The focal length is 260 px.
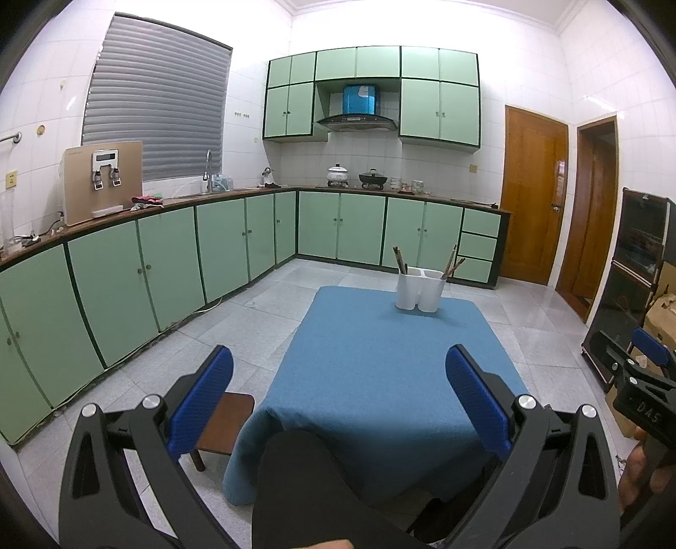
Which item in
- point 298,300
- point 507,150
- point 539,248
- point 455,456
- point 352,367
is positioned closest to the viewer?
point 455,456

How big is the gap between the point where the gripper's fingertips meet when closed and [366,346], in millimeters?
527

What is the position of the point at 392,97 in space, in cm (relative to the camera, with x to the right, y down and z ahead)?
(60.3, -205.2, 241.0)

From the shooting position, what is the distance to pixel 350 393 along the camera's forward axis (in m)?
0.483

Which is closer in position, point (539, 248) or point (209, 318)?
point (209, 318)

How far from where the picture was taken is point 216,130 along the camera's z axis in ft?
6.413

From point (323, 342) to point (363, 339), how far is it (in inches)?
4.15

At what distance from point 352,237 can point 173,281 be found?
1.751 meters

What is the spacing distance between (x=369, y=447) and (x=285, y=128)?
295.1cm

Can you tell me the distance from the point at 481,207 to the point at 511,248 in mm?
899

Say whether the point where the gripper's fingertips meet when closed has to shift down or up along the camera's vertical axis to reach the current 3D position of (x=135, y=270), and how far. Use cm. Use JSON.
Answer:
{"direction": "up", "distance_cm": 6.6}

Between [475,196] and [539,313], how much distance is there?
143.2 centimetres

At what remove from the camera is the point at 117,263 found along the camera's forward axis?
37.06 inches

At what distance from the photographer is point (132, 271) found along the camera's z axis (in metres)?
1.042

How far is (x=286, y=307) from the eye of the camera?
1.838 metres

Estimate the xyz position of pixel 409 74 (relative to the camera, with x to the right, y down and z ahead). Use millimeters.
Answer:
(682, -1965, 1893)

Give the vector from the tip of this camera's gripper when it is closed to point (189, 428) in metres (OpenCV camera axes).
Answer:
(-0.053, 0.019, -0.062)

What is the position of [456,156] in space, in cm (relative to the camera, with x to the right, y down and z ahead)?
(128.4, -132.7, 243.7)

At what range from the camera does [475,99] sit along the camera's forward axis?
177.4 cm

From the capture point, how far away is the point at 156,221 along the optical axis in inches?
45.05

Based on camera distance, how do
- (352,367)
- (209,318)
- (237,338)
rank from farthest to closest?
1. (209,318)
2. (237,338)
3. (352,367)

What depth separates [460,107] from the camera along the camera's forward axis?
1.865 meters

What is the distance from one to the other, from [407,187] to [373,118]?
30.62 inches

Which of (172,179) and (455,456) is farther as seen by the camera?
(172,179)

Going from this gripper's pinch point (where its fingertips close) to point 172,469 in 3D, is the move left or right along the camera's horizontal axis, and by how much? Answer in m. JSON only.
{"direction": "left", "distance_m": 0.044}

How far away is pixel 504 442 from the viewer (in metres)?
0.061

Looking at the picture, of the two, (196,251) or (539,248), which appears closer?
(196,251)
